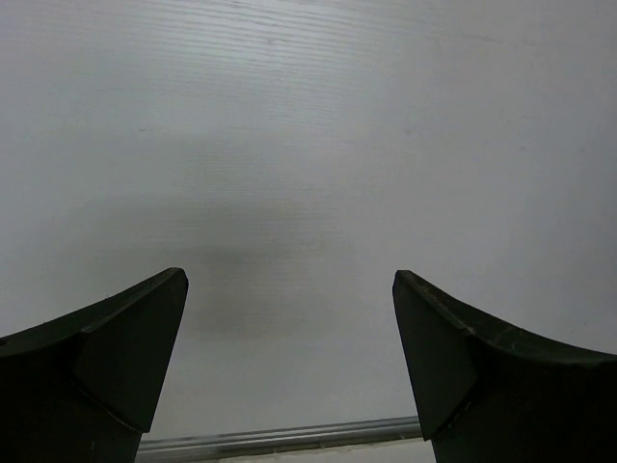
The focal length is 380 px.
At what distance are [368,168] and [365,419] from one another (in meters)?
0.271

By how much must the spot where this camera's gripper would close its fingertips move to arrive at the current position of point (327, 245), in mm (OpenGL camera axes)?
(29, 8, -188)

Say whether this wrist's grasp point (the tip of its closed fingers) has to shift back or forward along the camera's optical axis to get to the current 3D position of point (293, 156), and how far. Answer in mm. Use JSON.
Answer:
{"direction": "forward", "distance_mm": 159}

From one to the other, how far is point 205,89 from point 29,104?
12.3cm

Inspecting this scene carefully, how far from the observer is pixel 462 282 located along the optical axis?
1.232ft

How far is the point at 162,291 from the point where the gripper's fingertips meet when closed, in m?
0.047

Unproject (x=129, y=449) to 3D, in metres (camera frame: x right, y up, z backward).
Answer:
(-0.048, -0.060, -0.104)

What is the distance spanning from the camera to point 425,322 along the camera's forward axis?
0.110 meters

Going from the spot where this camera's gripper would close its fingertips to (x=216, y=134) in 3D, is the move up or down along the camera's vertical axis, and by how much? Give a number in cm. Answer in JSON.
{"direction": "up", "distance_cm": 9.4}

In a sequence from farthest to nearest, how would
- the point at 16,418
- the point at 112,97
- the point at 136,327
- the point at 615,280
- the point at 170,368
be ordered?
the point at 615,280
the point at 170,368
the point at 112,97
the point at 136,327
the point at 16,418

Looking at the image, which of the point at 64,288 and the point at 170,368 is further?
the point at 170,368

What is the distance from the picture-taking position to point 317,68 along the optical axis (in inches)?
11.46

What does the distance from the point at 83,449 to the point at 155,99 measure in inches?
9.85

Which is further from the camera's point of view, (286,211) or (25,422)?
(286,211)

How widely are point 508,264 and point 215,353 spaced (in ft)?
0.988

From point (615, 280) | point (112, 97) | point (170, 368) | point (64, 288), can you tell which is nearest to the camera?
point (112, 97)

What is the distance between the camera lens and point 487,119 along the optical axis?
328mm

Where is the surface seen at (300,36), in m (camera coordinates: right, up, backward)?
(-0.001, 0.149, -0.282)

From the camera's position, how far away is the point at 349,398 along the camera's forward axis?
396 millimetres

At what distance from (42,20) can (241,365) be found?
1.019 ft

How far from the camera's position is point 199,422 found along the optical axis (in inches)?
14.60

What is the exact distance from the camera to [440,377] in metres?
0.099

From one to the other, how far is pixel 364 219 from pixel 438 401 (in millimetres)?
244

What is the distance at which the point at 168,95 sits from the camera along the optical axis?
0.912 ft

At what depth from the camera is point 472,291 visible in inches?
15.01

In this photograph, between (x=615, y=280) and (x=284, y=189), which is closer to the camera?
(x=284, y=189)

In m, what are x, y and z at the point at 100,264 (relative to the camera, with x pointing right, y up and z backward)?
(-0.164, -0.024, -0.307)
